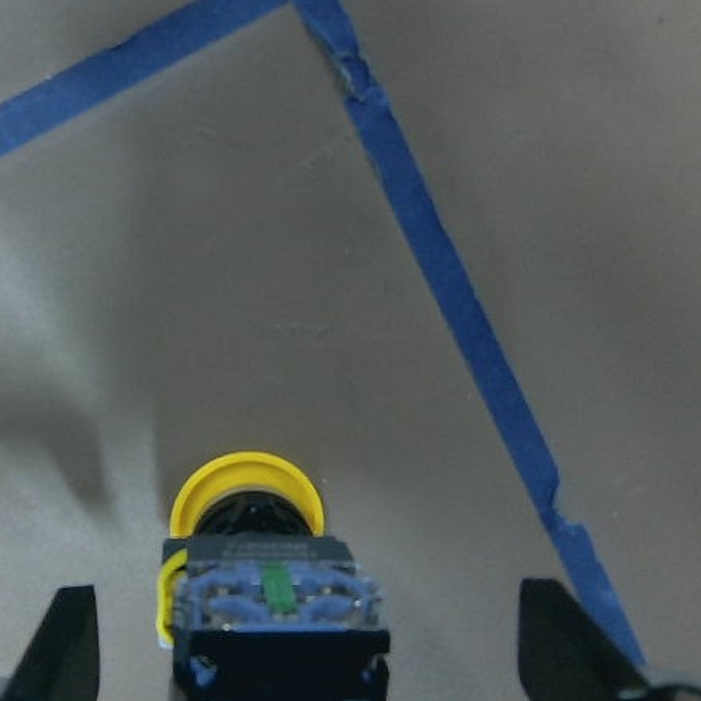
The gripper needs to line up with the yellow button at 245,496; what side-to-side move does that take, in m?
0.013 meters left.

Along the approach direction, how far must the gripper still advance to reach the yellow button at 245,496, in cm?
1.4 centimeters.

